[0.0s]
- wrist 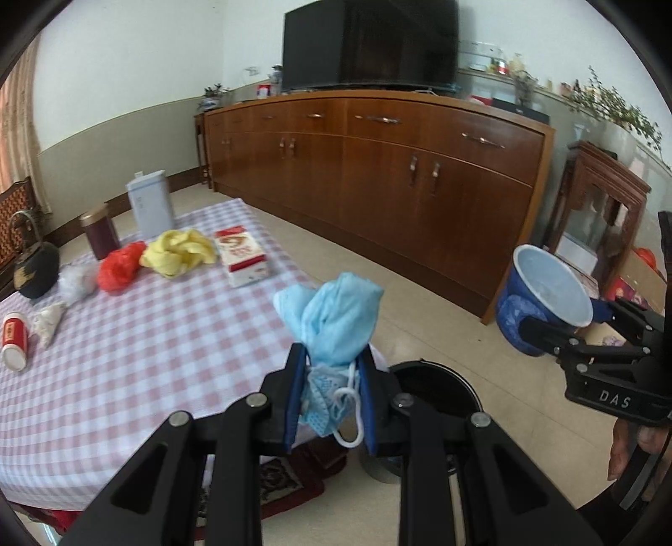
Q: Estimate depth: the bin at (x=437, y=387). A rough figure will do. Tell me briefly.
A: Depth: 48 centimeters.
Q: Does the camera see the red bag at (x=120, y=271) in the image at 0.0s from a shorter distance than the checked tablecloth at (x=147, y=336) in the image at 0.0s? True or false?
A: False.
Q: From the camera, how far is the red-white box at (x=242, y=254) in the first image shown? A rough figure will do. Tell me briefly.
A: Depth: 30 centimeters.
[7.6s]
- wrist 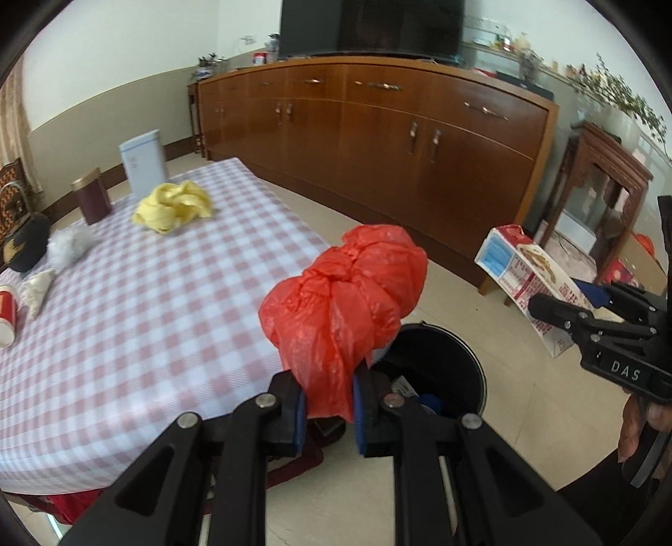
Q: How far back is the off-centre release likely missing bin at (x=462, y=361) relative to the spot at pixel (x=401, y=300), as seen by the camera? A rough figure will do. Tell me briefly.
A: Roughly 33 centimeters farther from the camera.
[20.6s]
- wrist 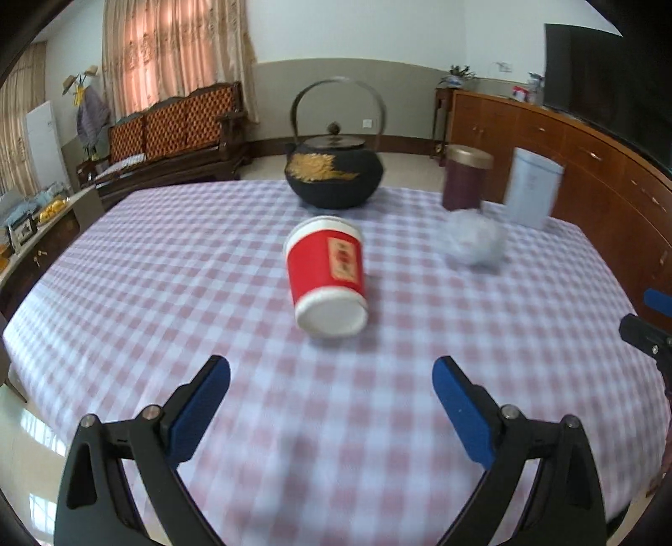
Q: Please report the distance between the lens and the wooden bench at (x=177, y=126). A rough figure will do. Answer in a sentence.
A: I'd estimate 173 centimeters.
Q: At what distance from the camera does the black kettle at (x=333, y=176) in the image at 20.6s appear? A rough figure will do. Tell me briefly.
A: 30 centimeters, roughly.
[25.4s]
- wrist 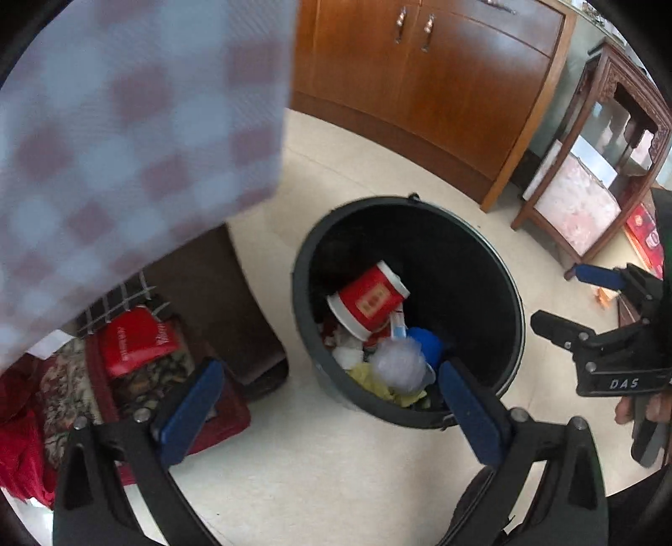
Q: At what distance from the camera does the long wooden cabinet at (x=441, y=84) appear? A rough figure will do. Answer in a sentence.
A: I'd estimate 51 centimeters.
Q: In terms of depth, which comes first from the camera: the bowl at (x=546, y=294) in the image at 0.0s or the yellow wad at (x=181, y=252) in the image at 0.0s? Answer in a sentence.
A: The bowl is closer.
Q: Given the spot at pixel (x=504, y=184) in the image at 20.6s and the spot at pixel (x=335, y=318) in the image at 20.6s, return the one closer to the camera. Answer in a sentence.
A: Pretty sure it's the spot at pixel (x=335, y=318) in the image at 20.6s.
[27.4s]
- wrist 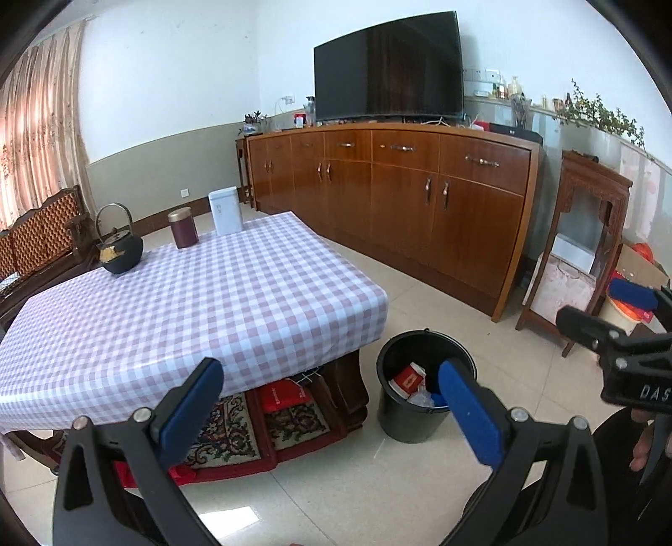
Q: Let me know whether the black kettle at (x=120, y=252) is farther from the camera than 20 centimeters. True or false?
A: True.
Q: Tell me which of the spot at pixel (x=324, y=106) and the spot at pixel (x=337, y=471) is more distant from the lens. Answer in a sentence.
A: The spot at pixel (x=324, y=106) lies farther out.
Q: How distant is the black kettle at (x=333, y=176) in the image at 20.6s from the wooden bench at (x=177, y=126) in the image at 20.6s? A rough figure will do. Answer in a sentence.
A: That's roughly 242 centimeters.
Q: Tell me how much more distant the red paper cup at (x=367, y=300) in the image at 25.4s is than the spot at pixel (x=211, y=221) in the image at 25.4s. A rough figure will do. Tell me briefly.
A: 19 centimeters farther.
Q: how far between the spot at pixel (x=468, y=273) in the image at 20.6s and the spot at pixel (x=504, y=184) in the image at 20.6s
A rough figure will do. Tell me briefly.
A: ~149 centimeters
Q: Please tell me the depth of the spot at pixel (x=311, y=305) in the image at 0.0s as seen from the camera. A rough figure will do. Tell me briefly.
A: Looks like 11 centimeters.
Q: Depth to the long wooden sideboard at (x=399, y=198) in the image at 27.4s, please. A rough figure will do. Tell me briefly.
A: 114 centimeters or so.
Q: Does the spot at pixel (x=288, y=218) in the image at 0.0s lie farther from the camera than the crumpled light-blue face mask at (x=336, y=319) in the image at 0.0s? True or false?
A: True.
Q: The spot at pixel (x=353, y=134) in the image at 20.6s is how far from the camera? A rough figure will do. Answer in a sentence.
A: The depth is 217 centimeters.
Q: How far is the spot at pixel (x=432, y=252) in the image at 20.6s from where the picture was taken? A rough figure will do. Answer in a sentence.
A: It's roughly 28 centimeters from the lens.
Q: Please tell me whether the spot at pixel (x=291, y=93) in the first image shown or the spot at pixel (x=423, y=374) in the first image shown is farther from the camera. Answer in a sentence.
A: My answer is the spot at pixel (x=291, y=93) in the first image shown.
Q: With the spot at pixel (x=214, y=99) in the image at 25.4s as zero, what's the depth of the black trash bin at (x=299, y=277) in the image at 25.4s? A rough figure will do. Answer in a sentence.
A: The black trash bin at (x=299, y=277) in the image at 25.4s is farther by 16 centimeters.
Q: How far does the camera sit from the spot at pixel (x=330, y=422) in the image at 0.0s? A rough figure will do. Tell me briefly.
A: 10 centimeters, roughly.
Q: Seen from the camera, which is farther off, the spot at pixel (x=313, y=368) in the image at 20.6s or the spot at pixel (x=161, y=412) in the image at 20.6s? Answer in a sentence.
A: The spot at pixel (x=313, y=368) in the image at 20.6s is deeper.
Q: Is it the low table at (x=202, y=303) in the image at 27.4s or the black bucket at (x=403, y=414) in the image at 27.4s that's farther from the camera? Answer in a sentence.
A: The black bucket is more distant.
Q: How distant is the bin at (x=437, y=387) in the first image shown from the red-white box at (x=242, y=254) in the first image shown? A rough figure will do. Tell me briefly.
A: Somewhere around 46 centimeters.
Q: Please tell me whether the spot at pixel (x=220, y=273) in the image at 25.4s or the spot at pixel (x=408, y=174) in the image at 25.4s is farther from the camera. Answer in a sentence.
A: That would be the spot at pixel (x=408, y=174) in the image at 25.4s.
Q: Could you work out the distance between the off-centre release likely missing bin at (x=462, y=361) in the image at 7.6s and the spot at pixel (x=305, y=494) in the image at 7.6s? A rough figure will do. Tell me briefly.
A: Just about 44 centimeters.
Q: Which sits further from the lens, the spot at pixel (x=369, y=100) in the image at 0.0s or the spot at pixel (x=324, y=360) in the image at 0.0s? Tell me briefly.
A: the spot at pixel (x=369, y=100) in the image at 0.0s
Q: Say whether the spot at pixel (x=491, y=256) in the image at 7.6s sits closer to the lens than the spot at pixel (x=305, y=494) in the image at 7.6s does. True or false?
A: True.
